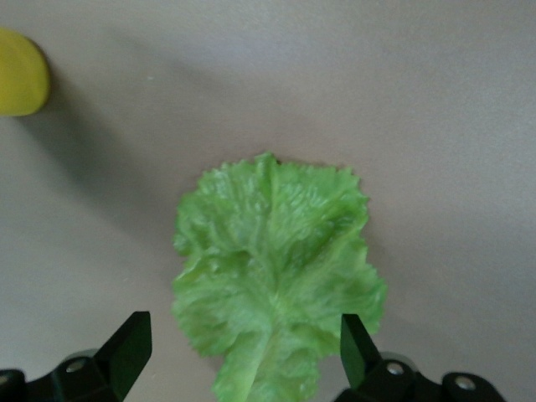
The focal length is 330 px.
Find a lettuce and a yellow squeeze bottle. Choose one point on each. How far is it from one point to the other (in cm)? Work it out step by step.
Lettuce: at (276, 265), depth ≈ 17.2 cm
Yellow squeeze bottle: at (25, 77), depth ≈ 17.3 cm
Gap across the image ≈ 16.9 cm
Depth gap = 17.3 - 17.2 = 0.1 cm
Distance = √(gap across the image² + depth gap²) = √(16.9² + 0.1²) = 16.9 cm
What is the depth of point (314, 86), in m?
0.156
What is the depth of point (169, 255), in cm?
20.2
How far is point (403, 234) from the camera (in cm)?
16.5
